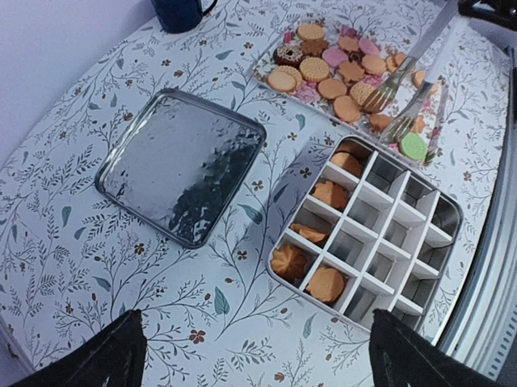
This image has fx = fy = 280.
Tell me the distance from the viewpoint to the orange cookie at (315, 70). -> 15.0 inches.
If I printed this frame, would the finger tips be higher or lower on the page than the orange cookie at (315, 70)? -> Lower.
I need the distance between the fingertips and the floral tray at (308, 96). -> 13.8 inches.
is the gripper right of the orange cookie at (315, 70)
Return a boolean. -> False
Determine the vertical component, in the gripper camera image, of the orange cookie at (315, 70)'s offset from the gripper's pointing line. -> 3.4 inches up.
